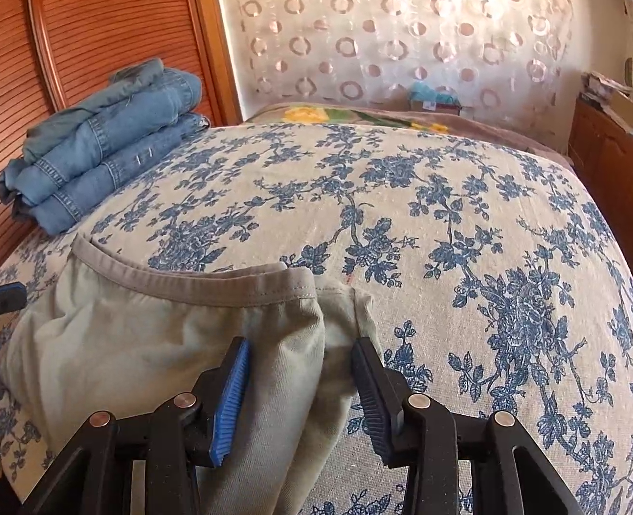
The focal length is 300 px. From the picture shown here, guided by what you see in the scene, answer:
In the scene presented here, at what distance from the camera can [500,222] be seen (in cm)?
19.1

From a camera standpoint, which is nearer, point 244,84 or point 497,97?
point 497,97

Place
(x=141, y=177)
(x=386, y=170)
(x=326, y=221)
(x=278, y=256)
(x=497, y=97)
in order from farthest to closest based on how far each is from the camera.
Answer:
(x=497, y=97), (x=141, y=177), (x=386, y=170), (x=326, y=221), (x=278, y=256)

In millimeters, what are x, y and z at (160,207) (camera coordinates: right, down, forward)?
(-148, -49, 251)

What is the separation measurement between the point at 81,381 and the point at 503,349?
0.219 meters

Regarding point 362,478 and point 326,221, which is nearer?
point 362,478

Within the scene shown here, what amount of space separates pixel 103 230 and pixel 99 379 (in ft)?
0.604

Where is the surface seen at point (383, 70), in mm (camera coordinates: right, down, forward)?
(449, -1211, 1599)

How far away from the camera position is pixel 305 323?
0.111m

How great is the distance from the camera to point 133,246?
0.210 meters

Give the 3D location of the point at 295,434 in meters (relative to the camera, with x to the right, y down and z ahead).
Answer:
(-0.007, 0.064, 0.093)

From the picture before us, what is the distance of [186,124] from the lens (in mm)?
350

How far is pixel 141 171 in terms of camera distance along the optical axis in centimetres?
31.5

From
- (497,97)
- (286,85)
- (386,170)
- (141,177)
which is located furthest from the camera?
(286,85)

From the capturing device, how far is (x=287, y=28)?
1.562 metres

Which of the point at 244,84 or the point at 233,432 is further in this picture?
the point at 244,84

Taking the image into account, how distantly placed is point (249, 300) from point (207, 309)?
0.025m

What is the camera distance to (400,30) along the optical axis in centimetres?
137.2

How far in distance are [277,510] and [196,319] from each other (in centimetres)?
9.3

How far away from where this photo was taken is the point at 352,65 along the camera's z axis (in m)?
1.646

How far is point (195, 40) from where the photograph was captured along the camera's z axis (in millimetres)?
916

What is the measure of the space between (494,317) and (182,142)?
40.4 centimetres

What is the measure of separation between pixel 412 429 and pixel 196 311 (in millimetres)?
107
